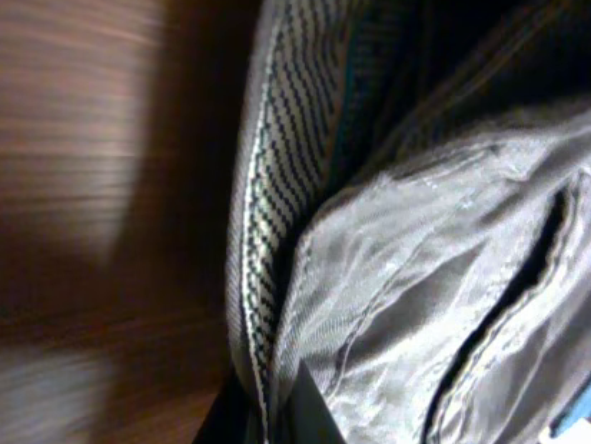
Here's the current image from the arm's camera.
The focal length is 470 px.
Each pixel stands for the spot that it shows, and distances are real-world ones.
What's the straight distance from point (x=315, y=401) over to point (x=175, y=340)? Answer: roughly 1.1 inches
how far is point (x=103, y=347) from point (x=90, y=224) in real life Answer: roughly 0.9 inches
Looking at this photo, what's the depth of point (x=90, y=224)? Answer: roughly 2.5 inches
How far off is point (x=175, y=363) from point (x=85, y=357)? Answer: roughly 0.8 inches
Need depth of point (x=103, y=347) from the camera. Answer: roughly 2.9 inches
